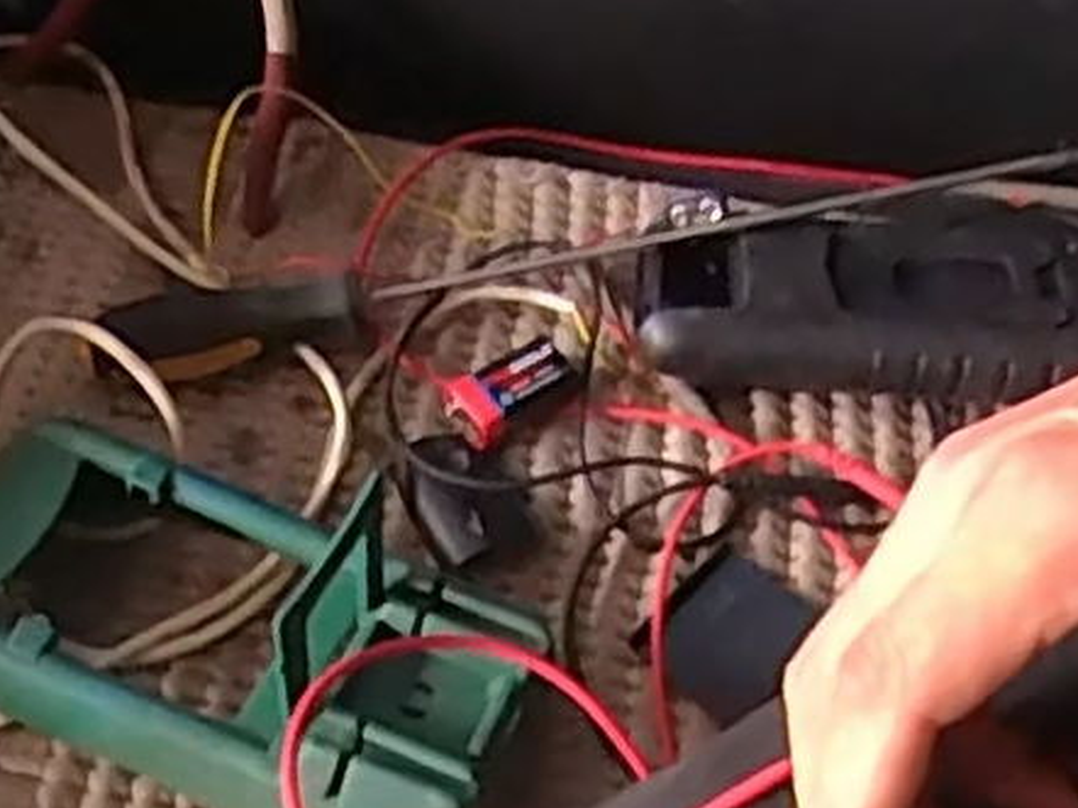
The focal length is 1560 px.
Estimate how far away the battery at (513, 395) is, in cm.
59.8
